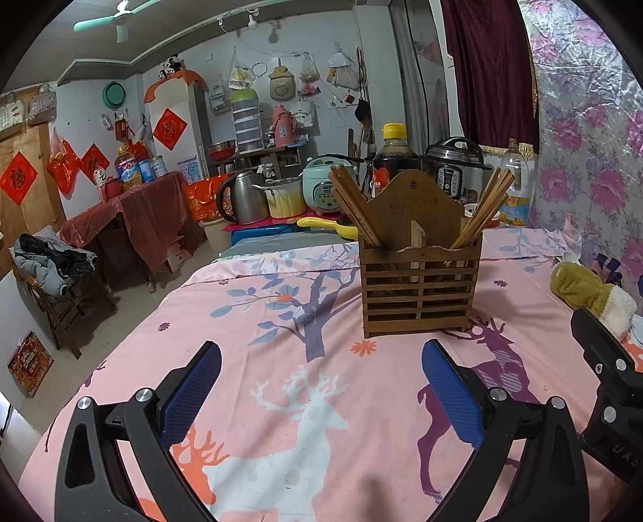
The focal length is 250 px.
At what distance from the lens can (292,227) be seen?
885 millimetres

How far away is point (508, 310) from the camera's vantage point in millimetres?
290

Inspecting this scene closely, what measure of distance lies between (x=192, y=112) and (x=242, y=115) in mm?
569

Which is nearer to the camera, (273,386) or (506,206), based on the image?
(273,386)

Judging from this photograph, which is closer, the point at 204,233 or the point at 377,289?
the point at 377,289

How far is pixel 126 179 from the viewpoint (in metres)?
1.177

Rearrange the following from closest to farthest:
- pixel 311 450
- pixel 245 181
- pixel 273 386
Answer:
pixel 311 450 < pixel 273 386 < pixel 245 181

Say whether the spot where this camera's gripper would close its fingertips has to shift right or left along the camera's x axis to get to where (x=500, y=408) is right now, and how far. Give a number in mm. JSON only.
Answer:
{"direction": "right", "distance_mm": 57}

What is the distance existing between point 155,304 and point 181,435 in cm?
174.2

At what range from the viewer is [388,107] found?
1.778 m

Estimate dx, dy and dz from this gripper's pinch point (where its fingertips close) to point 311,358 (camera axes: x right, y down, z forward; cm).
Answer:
(-1.3, 6.5, 14.8)

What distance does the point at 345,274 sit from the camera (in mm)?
461

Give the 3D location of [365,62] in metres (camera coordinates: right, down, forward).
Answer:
(0.380, -1.852, 1.555)

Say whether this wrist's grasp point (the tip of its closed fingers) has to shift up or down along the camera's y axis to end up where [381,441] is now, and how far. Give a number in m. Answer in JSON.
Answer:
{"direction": "down", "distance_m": 0.110}

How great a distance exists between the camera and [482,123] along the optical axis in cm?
72.7

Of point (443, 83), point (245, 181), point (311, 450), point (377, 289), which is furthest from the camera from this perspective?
point (443, 83)

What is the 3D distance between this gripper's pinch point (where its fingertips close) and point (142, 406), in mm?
95

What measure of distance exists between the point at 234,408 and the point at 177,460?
8.8 centimetres

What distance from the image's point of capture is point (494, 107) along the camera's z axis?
0.616 meters

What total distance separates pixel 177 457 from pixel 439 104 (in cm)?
260.7

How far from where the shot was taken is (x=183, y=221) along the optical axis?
5.932 feet

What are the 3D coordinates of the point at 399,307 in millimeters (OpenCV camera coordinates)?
(92, 41, 285)

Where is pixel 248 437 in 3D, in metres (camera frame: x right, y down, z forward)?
(-0.069, 0.153, 0.185)

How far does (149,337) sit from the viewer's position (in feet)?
1.100

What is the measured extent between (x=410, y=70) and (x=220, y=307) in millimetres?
2400

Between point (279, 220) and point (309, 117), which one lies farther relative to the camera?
point (309, 117)

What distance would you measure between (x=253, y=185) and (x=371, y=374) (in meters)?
0.850
